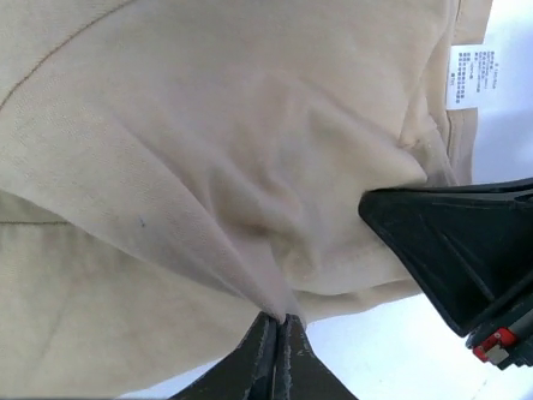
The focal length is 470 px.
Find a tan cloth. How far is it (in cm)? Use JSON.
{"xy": [151, 150], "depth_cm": 16.5}
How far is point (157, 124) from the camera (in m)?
0.164
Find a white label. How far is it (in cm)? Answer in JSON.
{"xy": [474, 63], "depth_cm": 23.8}
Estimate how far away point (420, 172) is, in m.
0.227
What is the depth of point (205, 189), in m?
0.183
